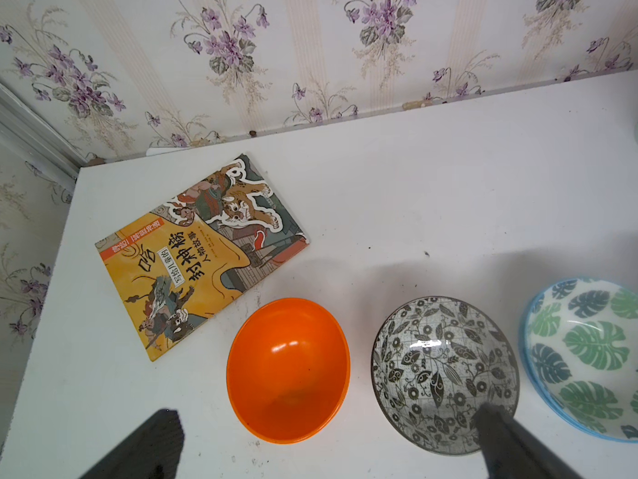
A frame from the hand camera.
Measured from the camera, the point at x=575, y=307 is 292 mm away.
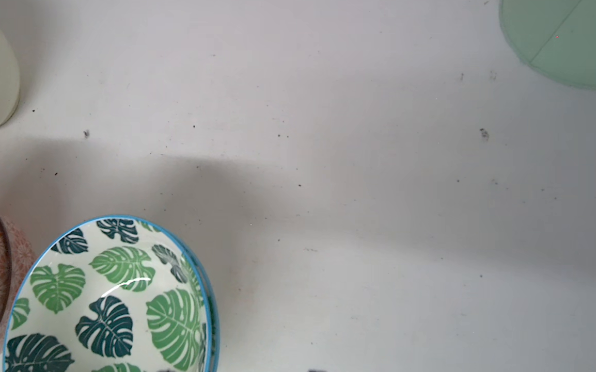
Measured from the camera, the point at x=278, y=284 is 225 mm away.
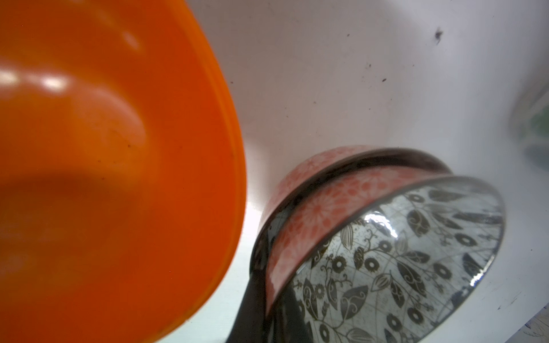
Measured from the camera, the point at x=274, y=135 is 121 mm away.
